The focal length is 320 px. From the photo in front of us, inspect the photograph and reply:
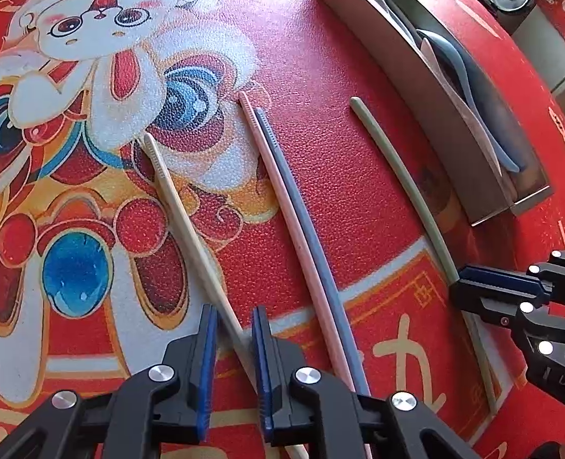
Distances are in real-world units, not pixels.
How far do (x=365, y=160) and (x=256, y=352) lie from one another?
13.1cm

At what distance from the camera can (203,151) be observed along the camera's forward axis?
15.5cm

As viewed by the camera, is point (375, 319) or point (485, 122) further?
point (485, 122)

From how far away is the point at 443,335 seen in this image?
15.8 centimetres

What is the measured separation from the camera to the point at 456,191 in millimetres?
197

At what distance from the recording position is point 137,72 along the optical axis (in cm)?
16.3

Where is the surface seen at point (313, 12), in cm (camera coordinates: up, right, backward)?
(19.2, 3.6, -23.5)

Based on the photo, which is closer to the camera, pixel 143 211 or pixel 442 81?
pixel 143 211

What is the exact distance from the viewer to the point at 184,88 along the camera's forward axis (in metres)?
0.167

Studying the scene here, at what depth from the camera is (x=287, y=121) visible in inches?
6.94

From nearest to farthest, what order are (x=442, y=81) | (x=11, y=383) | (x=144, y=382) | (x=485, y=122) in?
(x=144, y=382) < (x=11, y=383) < (x=442, y=81) < (x=485, y=122)

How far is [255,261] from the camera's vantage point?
5.60 inches

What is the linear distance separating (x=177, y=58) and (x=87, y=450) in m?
0.206

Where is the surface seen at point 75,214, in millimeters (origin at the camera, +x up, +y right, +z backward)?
(7, -96, -125)

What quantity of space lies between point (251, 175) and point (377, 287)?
3.36 inches

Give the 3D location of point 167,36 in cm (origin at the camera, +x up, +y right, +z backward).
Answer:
(13.5, -7.4, -18.0)

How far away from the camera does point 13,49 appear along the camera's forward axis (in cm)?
14.5

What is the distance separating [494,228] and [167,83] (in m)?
0.244

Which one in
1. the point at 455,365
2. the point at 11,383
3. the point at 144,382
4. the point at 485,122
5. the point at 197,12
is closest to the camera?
the point at 144,382

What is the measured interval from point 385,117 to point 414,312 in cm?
12.9

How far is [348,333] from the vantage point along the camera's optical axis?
0.452 feet

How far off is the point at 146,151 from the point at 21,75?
12.3cm
